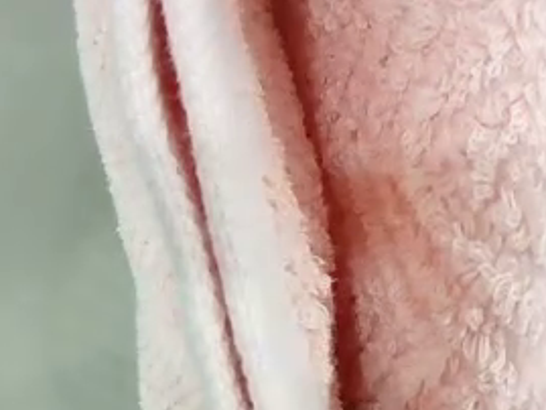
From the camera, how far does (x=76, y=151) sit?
497mm

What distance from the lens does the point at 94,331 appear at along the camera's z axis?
51.7 cm

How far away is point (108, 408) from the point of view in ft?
1.728

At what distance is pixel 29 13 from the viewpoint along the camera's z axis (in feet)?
1.561

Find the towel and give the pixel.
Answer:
[337,169]

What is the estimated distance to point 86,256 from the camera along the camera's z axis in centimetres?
50.8

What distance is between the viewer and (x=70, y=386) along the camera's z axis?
0.517 meters

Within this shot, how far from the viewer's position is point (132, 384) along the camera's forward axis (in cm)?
52.9
